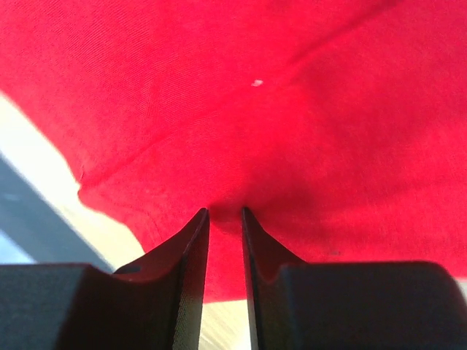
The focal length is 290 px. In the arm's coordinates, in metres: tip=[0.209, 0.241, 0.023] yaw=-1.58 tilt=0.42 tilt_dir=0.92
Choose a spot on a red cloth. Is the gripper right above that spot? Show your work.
Red cloth: at (315, 114)
Spot straight below the gripper: (224, 214)
Error right in the picture ≈ 0.037 m
Error up in the picture ≈ 0.057 m
Picture right, in the arm's axes = (cos(yaw), sin(yaw)) = (cos(-1.58), sin(-1.58)) = (-0.009, -1.000)
Picture up, in the arm's axes = (-sin(yaw), cos(yaw)) = (1.000, -0.009)
Move = error right × picture right + error up × picture up = 0.037 × (-0.009, -1.000) + 0.057 × (1.000, -0.009) = (0.057, -0.038) m
Goal = tip + move = (0.209, 0.241) + (0.057, -0.038) = (0.266, 0.203) m
Length of the move = √(0.057² + (-0.038)²) = 0.069 m
Lined up (within 0.02 m)? 0.069 ≥ 0.02, so no
